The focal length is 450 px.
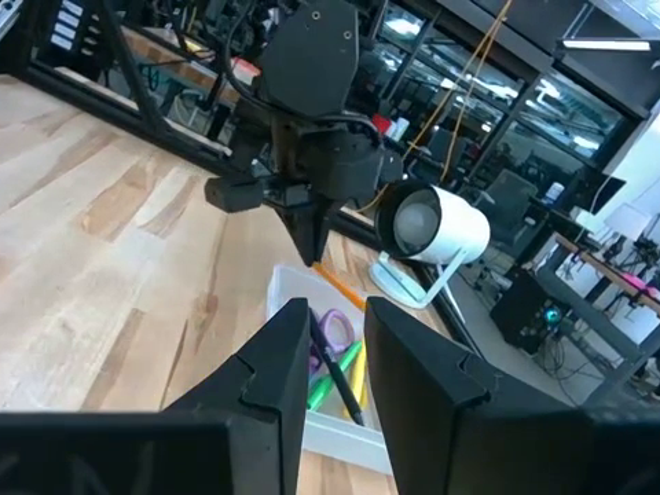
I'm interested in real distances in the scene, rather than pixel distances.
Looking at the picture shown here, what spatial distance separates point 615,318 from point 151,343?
3535 mm

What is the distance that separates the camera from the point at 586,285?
3477mm

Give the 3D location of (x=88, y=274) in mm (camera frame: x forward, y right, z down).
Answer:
(354, -198, 22)

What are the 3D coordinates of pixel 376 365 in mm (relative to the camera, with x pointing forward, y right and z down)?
(97, 10, 25)

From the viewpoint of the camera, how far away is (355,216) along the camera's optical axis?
82.4cm

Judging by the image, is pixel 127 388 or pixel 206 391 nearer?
pixel 206 391

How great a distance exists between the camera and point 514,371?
3.04 meters

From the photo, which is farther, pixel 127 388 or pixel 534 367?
pixel 534 367

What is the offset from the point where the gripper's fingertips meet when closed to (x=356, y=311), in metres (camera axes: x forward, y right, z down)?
(0.398, 0.025, 0.054)

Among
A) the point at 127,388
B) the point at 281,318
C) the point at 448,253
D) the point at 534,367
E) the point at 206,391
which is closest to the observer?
the point at 206,391

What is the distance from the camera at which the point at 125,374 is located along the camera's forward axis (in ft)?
0.94

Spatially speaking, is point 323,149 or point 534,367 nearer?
point 323,149

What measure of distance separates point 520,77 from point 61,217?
15.693ft

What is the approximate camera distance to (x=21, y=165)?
445 millimetres

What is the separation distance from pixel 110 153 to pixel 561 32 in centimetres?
494.4

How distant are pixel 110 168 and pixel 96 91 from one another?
0.745 ft

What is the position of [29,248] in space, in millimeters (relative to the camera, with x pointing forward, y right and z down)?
(343, -242, 1)

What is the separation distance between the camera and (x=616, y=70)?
4.50m

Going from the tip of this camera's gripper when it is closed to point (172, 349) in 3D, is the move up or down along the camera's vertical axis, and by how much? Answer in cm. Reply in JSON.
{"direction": "down", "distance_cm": 5.9}

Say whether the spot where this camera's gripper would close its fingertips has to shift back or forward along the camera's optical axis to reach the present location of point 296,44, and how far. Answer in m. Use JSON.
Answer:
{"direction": "forward", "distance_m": 0.177}

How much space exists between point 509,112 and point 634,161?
1158mm

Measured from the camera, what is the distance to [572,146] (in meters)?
4.53

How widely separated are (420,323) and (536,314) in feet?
11.96

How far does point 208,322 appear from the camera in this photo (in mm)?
383

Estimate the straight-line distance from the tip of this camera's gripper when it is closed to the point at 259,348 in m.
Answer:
0.04

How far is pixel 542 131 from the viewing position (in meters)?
4.49

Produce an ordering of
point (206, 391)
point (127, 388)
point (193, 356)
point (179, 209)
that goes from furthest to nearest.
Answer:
point (179, 209) > point (193, 356) > point (127, 388) > point (206, 391)
